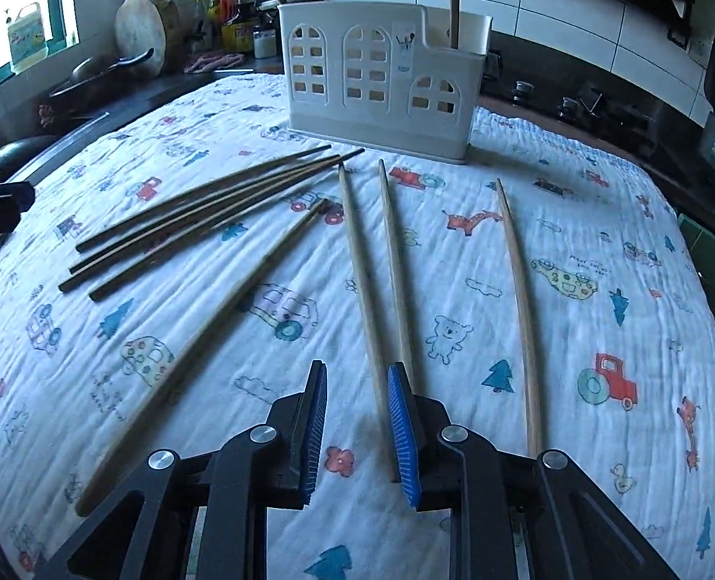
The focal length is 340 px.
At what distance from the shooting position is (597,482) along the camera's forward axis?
10.7 centimetres

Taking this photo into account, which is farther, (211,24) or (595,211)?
(211,24)

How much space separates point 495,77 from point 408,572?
2.854 feet

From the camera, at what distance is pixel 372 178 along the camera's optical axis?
0.256 meters

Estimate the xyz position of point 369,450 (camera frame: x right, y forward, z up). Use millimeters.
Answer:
(5, 124, -64)

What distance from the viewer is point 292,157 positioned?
272 mm

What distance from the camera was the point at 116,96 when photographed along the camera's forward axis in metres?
0.644

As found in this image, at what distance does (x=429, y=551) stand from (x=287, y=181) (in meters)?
0.246

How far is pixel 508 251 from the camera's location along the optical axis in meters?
0.204

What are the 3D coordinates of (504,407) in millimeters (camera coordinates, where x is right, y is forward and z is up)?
(67, 136, -53)

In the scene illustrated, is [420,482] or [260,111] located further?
[260,111]

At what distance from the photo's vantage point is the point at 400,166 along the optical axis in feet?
0.902

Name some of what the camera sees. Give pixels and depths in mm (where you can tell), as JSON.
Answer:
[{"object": "gas hob", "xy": [590, 105], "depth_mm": 583}, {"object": "round chopping block", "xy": [147, 30]}]

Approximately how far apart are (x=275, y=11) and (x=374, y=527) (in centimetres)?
119.0

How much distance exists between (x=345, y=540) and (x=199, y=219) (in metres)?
0.219

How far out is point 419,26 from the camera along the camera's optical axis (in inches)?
7.95

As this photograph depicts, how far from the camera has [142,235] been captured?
203 millimetres

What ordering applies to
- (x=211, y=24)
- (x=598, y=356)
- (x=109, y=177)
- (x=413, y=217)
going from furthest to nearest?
(x=211, y=24) > (x=109, y=177) > (x=413, y=217) > (x=598, y=356)
